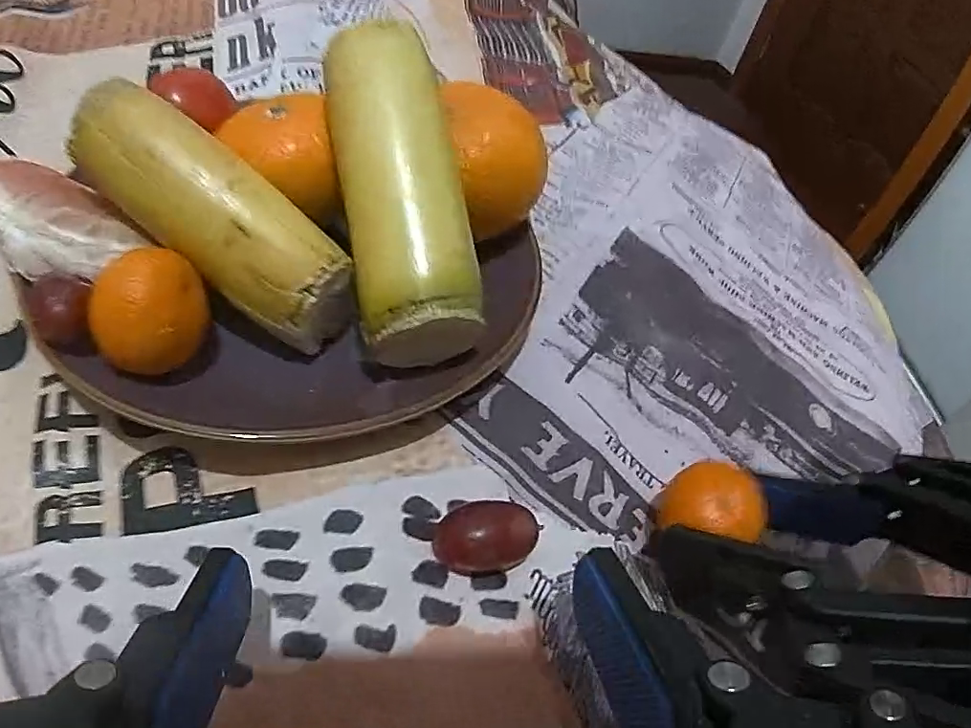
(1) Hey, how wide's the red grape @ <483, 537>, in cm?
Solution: Roughly 2.0 cm.
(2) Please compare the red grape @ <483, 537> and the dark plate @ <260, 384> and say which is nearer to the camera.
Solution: The red grape is in front.
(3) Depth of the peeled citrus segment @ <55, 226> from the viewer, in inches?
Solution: Its depth is about 6.0 in.
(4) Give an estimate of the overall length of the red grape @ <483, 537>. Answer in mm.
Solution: Somewhere around 29 mm.
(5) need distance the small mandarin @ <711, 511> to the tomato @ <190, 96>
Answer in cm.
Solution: I'd say 23.3 cm.
